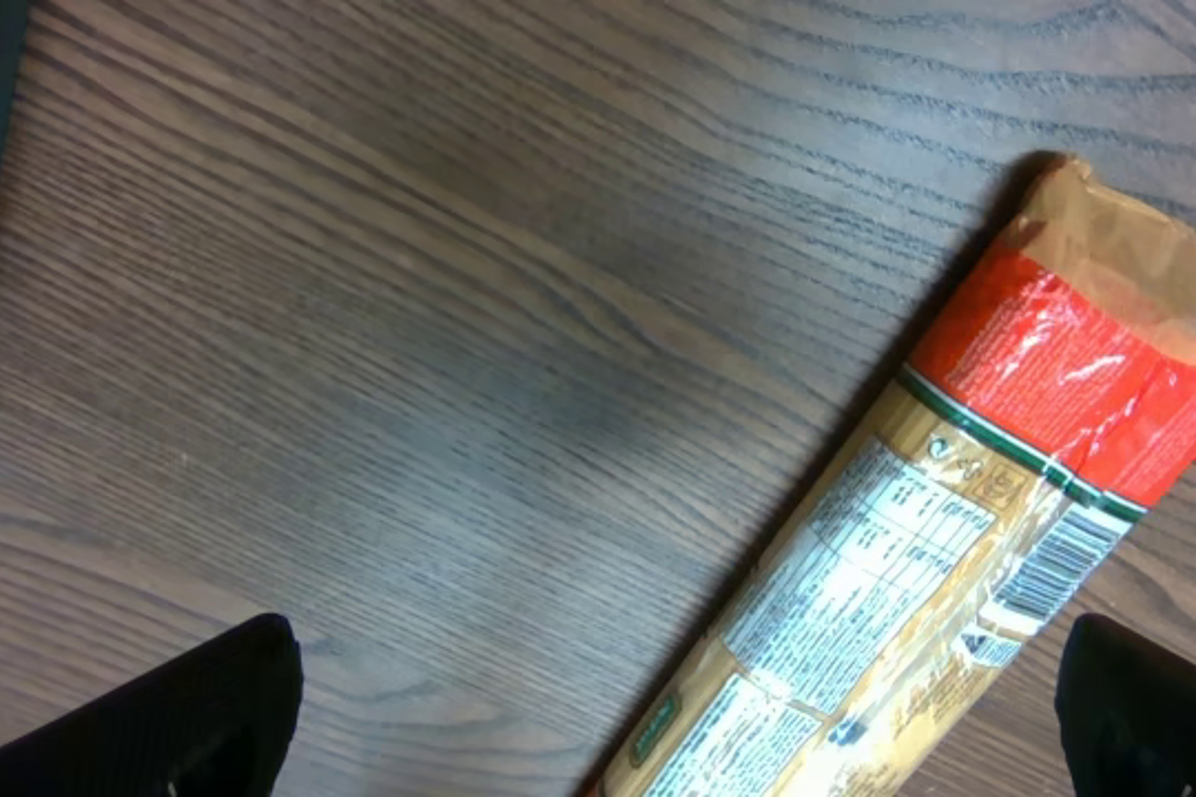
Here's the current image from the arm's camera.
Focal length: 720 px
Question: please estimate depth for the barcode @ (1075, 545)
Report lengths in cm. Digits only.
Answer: 20

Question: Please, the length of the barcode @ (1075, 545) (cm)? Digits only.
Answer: 4

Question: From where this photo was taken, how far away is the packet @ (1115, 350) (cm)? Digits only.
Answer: 18

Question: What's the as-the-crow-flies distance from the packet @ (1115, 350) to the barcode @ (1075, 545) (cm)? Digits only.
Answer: 6

